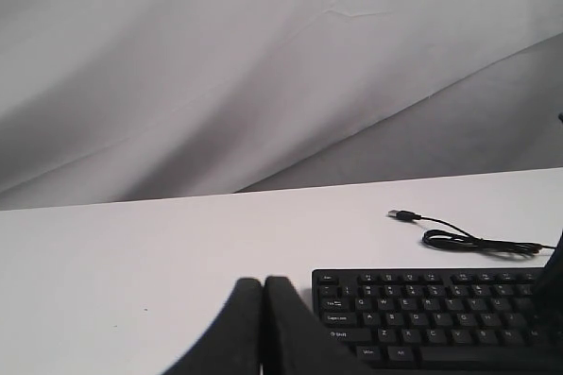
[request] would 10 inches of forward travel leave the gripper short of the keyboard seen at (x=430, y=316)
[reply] No.
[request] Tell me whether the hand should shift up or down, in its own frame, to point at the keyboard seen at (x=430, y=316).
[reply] Down.
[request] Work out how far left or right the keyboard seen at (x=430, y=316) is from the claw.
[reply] Right 5.3 inches.
